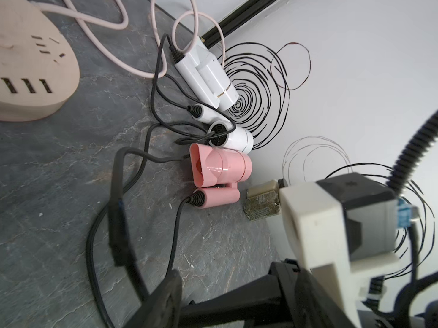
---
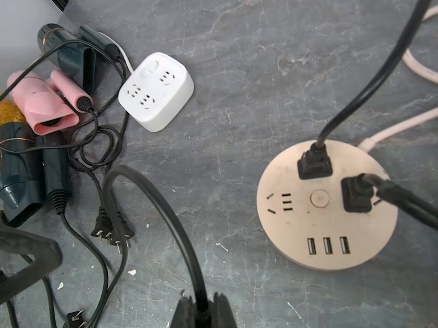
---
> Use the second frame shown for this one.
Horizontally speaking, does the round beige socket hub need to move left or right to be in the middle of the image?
Left
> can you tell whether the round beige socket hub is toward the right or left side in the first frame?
Left
